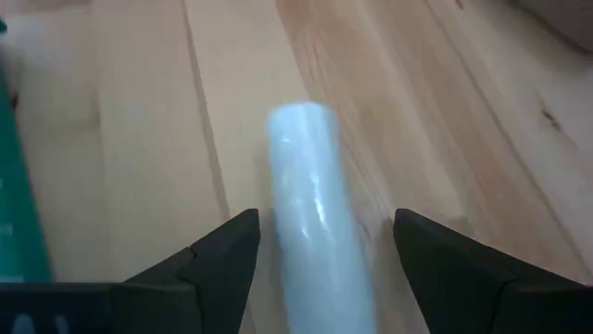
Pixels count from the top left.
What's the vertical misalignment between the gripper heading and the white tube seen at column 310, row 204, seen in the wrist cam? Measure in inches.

0.4 inches up

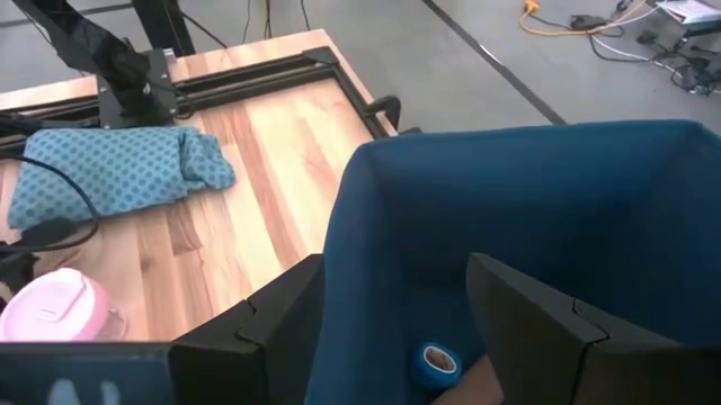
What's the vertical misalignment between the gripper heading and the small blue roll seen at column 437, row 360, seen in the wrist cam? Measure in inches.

9.2 inches down

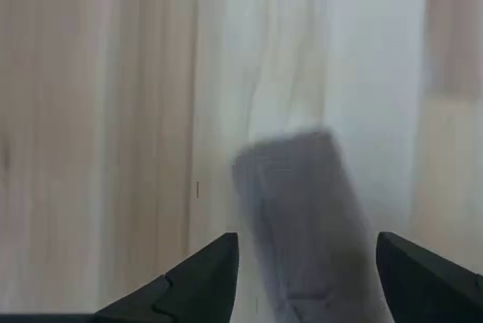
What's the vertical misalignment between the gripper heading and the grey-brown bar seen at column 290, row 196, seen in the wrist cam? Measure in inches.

0.2 inches up

